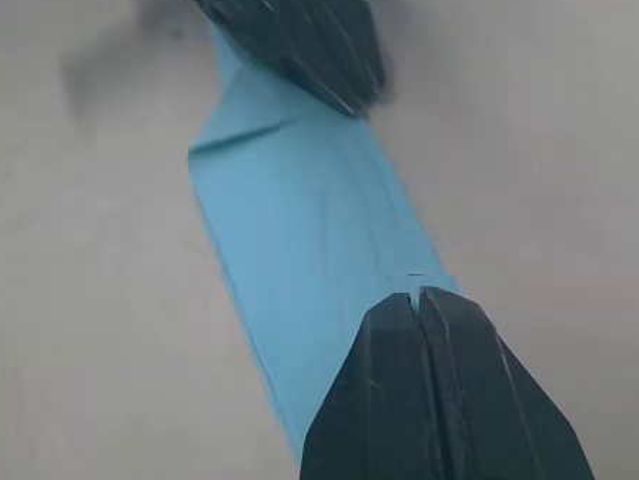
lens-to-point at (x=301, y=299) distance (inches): 4.3
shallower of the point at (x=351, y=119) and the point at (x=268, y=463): point at (x=268, y=463)
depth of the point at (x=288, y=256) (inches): 4.5
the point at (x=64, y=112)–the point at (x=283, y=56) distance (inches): 2.7
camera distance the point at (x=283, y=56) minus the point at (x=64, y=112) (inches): -1.4
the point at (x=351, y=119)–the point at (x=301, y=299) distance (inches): 1.8
